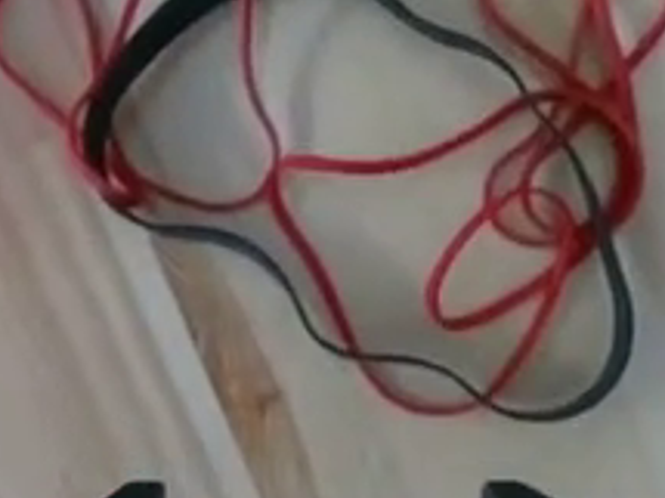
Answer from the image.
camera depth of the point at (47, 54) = 255 millimetres
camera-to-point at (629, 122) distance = 237 millimetres
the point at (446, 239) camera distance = 240 millimetres
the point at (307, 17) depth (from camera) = 249 millimetres
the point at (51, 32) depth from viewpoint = 255 millimetres
